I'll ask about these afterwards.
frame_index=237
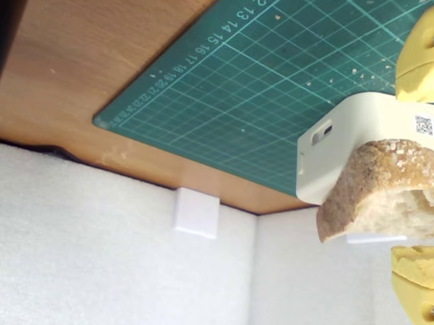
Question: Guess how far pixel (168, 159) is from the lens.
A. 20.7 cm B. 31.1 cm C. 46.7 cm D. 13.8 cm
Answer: C. 46.7 cm

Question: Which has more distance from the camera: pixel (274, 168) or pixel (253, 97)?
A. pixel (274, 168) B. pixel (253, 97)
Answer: A. pixel (274, 168)

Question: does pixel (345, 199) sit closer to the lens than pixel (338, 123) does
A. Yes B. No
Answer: A. Yes

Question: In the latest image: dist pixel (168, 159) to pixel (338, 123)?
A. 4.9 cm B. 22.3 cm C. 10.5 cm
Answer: B. 22.3 cm

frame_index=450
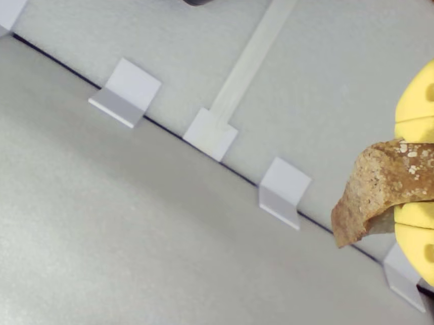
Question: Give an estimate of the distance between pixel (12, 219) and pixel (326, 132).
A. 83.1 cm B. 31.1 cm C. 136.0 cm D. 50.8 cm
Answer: D. 50.8 cm

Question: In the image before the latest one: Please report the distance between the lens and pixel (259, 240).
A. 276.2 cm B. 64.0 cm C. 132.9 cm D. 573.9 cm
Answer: B. 64.0 cm

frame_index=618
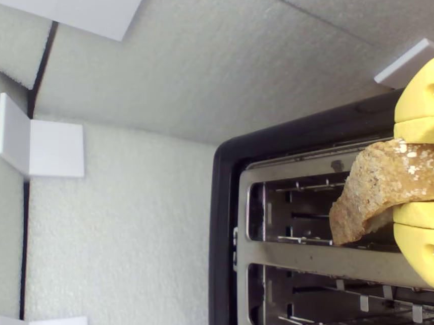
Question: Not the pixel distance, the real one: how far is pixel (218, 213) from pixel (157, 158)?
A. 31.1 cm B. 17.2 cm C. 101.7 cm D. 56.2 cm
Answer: B. 17.2 cm

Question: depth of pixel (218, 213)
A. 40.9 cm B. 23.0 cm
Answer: A. 40.9 cm

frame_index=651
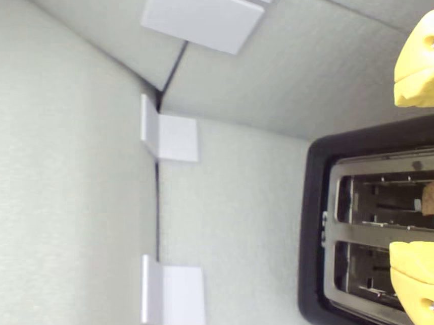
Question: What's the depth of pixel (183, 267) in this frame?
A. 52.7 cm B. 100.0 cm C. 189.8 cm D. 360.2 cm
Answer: A. 52.7 cm

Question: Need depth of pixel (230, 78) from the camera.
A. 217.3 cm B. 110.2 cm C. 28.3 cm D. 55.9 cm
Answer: D. 55.9 cm

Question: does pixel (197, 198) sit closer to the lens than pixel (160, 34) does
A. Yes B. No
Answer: B. No

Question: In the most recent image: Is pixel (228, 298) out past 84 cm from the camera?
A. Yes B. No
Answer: B. No

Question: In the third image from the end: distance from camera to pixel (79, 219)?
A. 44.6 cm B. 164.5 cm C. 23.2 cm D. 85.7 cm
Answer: A. 44.6 cm

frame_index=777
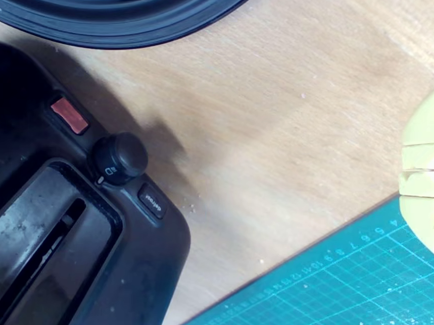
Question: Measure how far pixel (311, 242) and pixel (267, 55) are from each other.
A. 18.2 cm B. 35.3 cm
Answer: A. 18.2 cm

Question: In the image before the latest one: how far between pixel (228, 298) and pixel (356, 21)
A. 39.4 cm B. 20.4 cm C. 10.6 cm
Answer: A. 39.4 cm

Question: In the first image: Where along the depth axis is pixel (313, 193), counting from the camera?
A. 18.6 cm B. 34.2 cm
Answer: B. 34.2 cm

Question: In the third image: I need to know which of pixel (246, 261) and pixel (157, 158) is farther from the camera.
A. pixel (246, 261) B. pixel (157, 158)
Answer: B. pixel (157, 158)

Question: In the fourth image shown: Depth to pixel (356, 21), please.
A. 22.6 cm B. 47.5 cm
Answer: B. 47.5 cm

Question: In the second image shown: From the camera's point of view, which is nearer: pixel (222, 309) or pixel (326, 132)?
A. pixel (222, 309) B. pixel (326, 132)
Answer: A. pixel (222, 309)

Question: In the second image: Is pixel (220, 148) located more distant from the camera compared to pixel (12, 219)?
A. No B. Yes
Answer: B. Yes

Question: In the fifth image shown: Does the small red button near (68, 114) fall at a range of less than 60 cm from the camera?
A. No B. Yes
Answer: B. Yes

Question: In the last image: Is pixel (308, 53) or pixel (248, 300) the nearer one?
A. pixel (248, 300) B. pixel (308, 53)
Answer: B. pixel (308, 53)

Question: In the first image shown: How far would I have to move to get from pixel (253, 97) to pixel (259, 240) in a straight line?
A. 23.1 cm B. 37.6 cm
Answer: B. 37.6 cm

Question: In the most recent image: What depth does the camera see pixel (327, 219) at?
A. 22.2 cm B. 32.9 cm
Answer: B. 32.9 cm

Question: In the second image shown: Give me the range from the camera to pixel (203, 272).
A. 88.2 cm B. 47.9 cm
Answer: B. 47.9 cm

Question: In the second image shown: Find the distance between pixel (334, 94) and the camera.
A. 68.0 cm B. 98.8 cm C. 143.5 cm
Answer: A. 68.0 cm

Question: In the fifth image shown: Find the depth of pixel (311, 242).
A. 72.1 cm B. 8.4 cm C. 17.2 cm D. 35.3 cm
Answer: D. 35.3 cm

